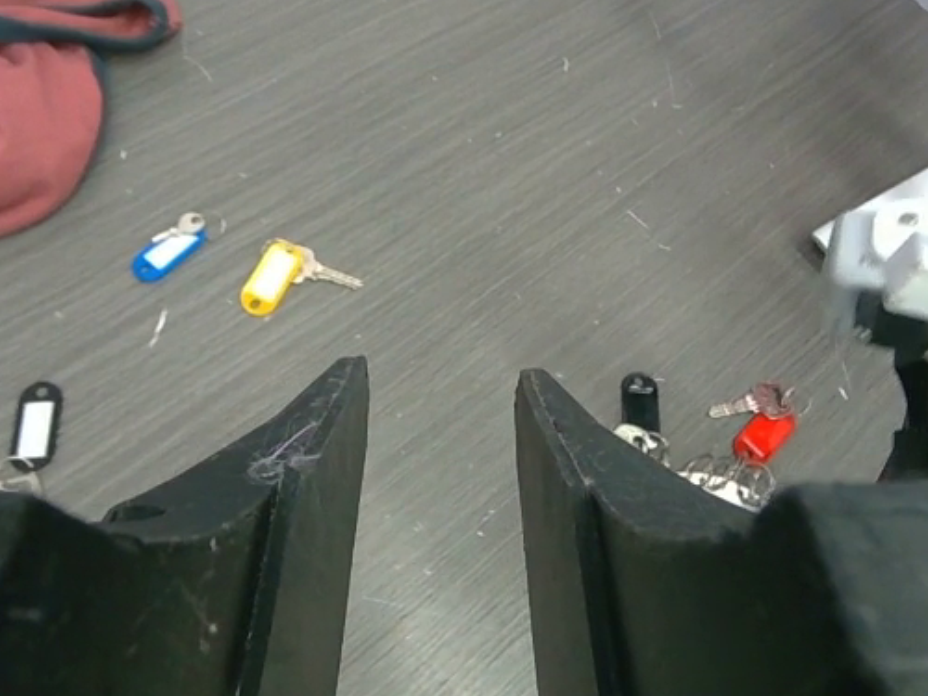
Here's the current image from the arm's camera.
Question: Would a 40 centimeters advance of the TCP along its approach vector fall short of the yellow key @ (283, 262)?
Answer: nope

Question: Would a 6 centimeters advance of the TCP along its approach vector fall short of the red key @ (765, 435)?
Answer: yep

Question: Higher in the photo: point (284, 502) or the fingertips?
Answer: the fingertips

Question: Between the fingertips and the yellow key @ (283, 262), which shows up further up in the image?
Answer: the yellow key @ (283, 262)

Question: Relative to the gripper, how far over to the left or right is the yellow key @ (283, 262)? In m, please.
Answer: 0.098 meters left

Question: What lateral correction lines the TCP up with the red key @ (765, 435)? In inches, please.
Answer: 7.5 inches right

